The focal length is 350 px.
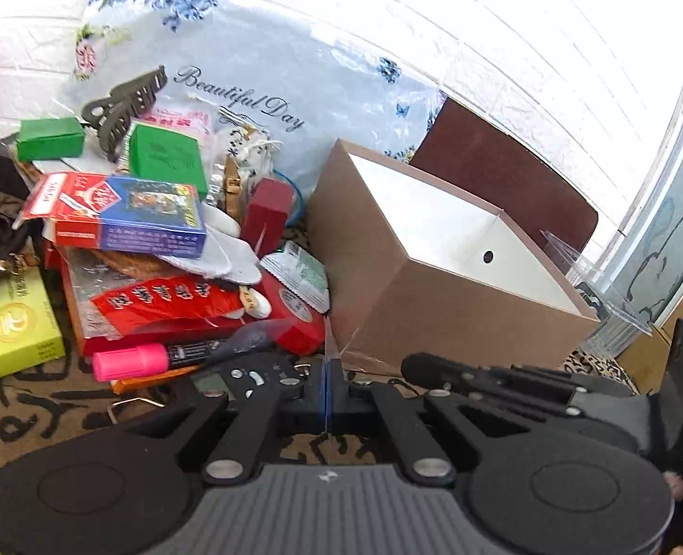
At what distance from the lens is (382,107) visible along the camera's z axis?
402 mm

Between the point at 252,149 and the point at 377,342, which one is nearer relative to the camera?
the point at 377,342

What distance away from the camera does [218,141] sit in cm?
31.1

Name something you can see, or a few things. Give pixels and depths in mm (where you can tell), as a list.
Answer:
- card pack [134,217]: 159 mm
- floral bag [261,80]: 354 mm
- open brown box [451,301]: 243 mm
- small clear plastic bag [332,340]
- pink marker [134,360]: 154 mm

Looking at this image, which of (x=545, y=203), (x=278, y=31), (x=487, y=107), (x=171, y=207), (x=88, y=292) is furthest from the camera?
(x=545, y=203)

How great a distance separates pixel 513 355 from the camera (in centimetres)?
31.3

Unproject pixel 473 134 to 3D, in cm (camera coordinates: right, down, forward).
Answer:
(18.9, -20.2, 44.7)

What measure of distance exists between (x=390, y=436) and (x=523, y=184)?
55.9 cm

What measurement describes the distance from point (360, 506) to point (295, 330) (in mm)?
197

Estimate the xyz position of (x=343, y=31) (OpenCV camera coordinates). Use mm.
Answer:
(6, -305, 359)

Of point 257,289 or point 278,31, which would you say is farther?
point 278,31

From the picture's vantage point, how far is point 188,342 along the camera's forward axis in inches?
7.51

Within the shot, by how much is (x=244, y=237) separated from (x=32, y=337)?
0.602ft

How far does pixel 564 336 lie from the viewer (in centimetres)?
31.3

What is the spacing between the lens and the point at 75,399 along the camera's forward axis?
152 mm

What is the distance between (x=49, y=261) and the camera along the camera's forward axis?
0.583ft

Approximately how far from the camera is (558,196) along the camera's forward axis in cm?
54.1

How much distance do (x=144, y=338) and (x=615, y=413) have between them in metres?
0.249
